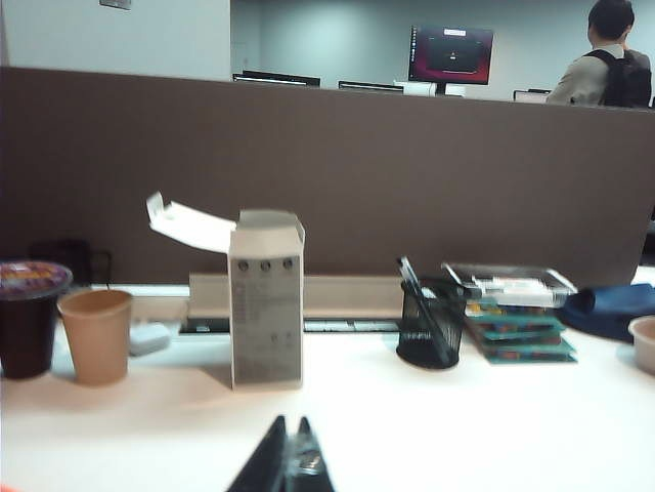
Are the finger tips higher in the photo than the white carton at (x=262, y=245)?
no

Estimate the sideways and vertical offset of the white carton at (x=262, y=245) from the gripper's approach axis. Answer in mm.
left 70 millimeters / down 149 millimeters

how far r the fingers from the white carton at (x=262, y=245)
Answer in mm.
388 millimeters

